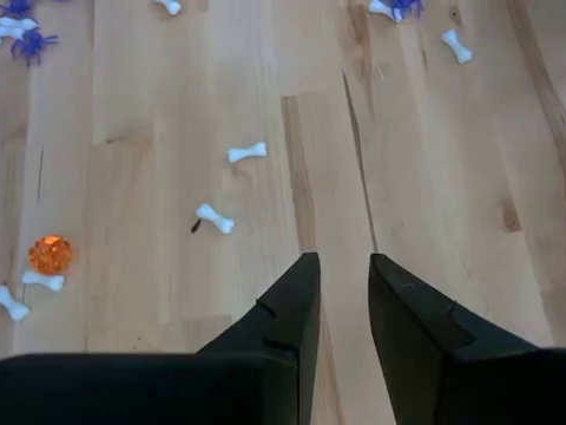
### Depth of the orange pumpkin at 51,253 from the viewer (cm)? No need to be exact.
Looks like 24 cm.

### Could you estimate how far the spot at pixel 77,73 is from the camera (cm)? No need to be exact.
The depth is 28 cm.

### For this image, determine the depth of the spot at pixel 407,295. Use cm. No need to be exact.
Close to 8 cm.

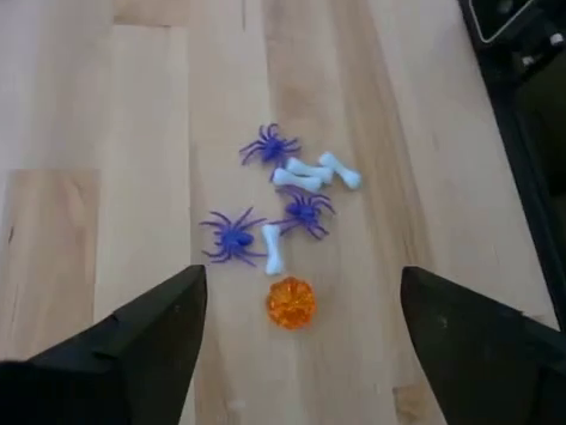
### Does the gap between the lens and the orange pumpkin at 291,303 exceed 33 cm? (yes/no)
No.

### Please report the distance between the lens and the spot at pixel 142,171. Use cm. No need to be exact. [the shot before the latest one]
The spot at pixel 142,171 sits about 26 cm away.

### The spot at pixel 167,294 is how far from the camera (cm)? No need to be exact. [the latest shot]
The camera is 8 cm from the spot at pixel 167,294.

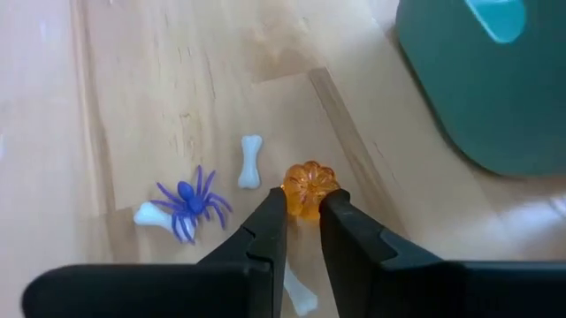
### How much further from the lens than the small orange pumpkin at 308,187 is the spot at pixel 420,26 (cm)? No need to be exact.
3 cm.

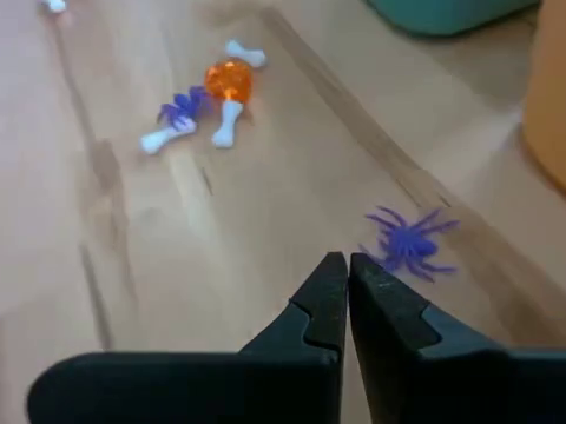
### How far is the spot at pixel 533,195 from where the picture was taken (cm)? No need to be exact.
Somewhere near 13 cm.

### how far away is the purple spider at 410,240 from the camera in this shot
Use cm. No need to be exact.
Estimated at 13 cm.

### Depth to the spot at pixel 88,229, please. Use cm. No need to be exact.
It's roughly 16 cm from the lens.

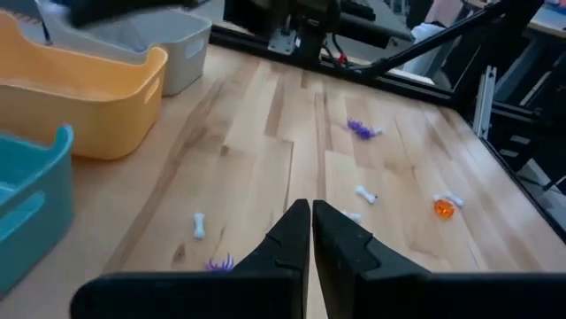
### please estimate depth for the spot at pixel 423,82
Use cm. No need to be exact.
Around 68 cm.

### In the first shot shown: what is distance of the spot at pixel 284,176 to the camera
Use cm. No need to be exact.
About 24 cm.

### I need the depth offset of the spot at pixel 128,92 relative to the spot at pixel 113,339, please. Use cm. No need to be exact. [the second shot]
The gap is 14 cm.

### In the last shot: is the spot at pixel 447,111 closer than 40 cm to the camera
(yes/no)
No.

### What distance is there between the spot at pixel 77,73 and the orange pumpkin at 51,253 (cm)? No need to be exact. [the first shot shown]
~13 cm

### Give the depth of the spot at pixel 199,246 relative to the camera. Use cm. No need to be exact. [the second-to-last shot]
The camera is 15 cm from the spot at pixel 199,246.

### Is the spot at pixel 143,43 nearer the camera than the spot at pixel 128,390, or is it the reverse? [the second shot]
the spot at pixel 128,390

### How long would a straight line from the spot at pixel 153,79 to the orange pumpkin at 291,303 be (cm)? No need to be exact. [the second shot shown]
My estimate is 14 cm.

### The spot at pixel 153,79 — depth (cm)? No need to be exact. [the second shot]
Looks like 21 cm.

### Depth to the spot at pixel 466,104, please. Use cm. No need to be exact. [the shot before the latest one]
Approximately 16 cm.

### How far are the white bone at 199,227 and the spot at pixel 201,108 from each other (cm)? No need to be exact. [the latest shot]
21 cm

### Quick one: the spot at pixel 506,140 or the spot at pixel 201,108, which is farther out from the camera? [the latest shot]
The spot at pixel 506,140.

